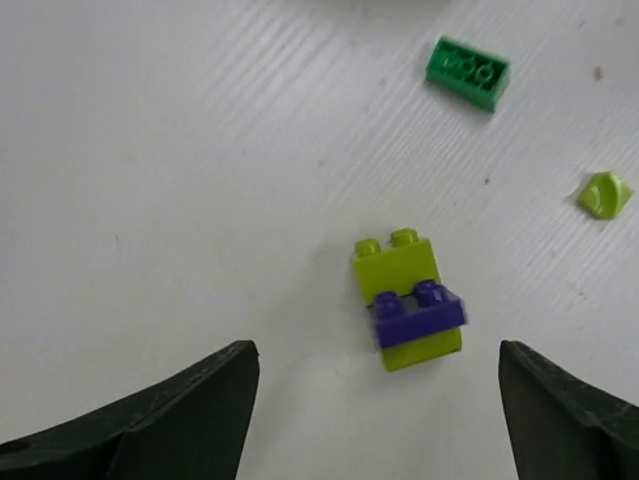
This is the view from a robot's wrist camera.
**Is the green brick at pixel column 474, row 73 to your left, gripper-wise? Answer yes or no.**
No

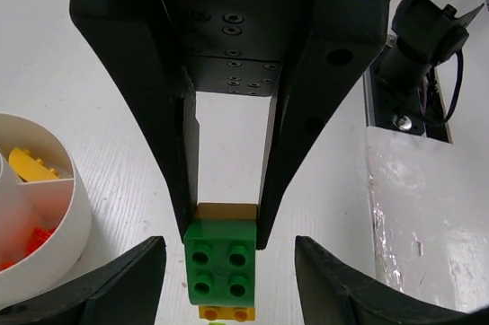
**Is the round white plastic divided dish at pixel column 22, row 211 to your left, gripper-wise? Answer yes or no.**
Yes

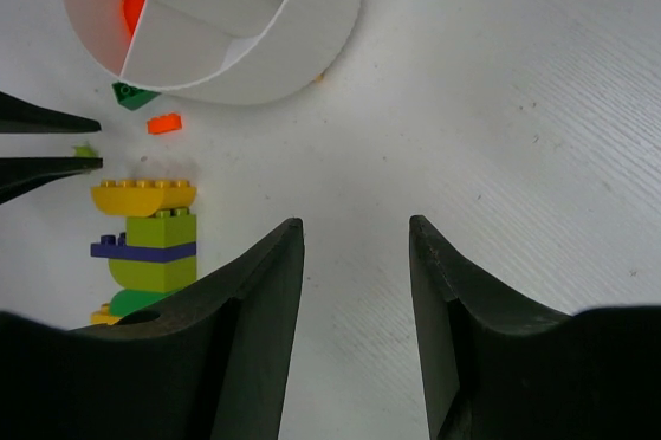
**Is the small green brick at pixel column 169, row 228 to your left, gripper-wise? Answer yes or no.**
Yes

